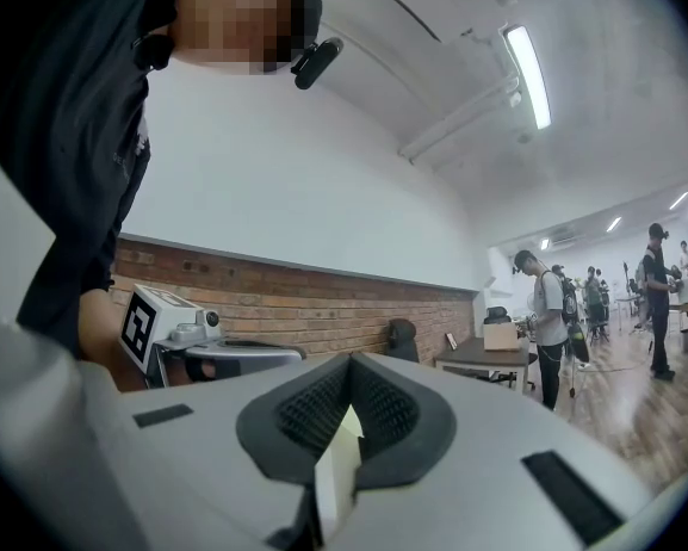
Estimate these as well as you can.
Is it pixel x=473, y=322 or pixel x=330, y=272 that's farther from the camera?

Pixel x=473, y=322

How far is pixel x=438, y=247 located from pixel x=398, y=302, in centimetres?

75.9 cm

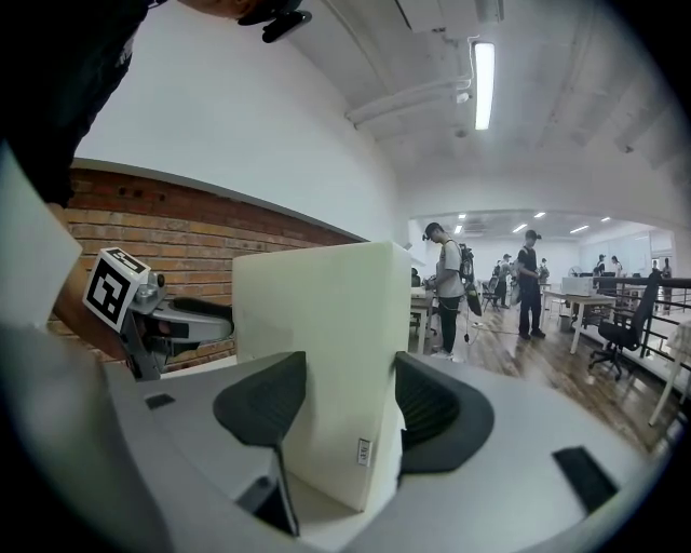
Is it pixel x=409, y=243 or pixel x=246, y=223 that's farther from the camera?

Pixel x=409, y=243

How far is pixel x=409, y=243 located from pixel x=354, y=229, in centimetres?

174.7 cm

